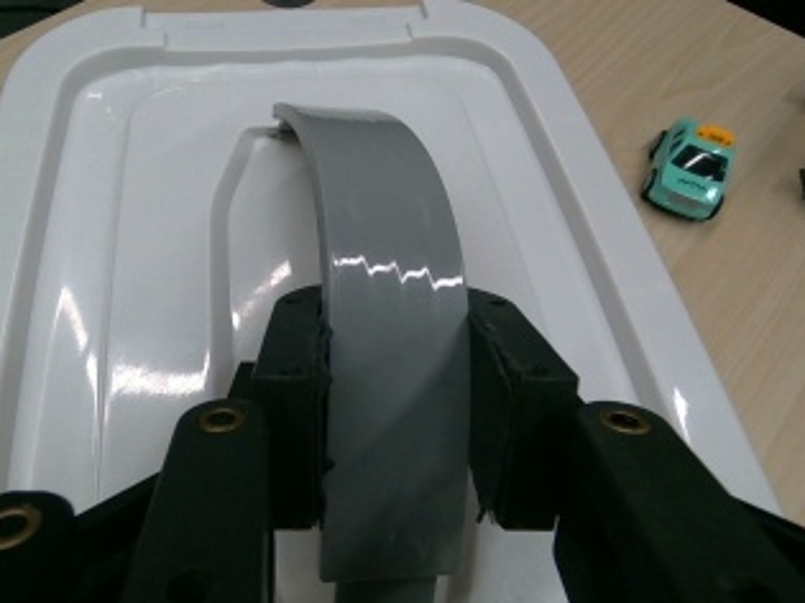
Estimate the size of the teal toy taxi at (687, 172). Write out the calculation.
True span ≈ 5.3 cm
Edges: (677, 214), (699, 125)
Span in the image = sqrt((699 - 677)^2 + (214 - 125)^2) = 92 px
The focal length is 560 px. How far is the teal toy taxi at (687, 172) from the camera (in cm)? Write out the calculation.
Depth = focal length * true span / span in the image = 560 * 5.3 / 92 = 32.3 cm
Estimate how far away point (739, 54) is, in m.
0.41
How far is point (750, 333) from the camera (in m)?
0.29
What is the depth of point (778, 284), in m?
0.31
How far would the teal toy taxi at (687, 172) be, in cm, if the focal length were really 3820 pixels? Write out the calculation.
Depth = focal length * true span / span in the image = 3820 * 5.3 / 92 = 220.1 cm
